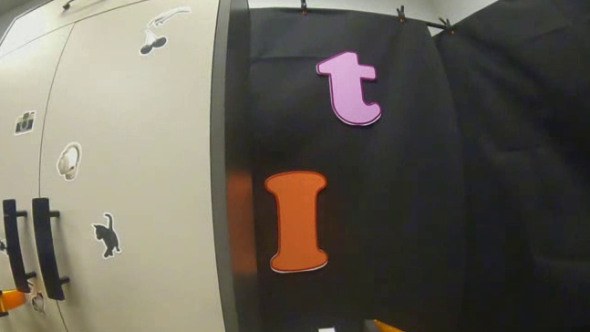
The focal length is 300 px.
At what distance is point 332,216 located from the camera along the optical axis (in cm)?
89.9

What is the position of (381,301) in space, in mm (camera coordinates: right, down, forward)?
(305, 515, 861)

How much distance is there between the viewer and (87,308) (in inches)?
10.54

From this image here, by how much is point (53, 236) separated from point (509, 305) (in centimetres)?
116.5

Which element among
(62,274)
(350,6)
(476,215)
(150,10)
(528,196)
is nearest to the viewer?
(62,274)

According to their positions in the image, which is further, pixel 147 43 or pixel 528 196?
pixel 528 196

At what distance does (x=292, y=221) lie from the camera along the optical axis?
88.6cm

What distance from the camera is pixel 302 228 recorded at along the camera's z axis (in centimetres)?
88.5

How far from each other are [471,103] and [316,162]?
2.157 ft

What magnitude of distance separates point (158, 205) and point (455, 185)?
0.98m

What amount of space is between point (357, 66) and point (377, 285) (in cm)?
87.8

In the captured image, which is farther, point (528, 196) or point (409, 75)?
point (409, 75)

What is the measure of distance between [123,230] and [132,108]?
0.543 ft

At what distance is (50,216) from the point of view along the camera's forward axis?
10.33 inches

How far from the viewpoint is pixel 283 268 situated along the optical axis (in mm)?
861

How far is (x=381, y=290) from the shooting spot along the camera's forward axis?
2.847 ft

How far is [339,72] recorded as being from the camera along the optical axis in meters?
0.98

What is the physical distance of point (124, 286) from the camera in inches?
10.96

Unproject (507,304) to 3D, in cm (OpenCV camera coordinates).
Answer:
(71.2, 47.1, 65.5)

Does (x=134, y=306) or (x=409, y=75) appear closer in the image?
(x=134, y=306)

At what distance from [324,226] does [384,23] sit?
96.2cm

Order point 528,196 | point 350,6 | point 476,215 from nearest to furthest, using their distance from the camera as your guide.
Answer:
1. point 528,196
2. point 476,215
3. point 350,6

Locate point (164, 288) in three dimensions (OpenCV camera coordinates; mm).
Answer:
(-152, 156, 283)
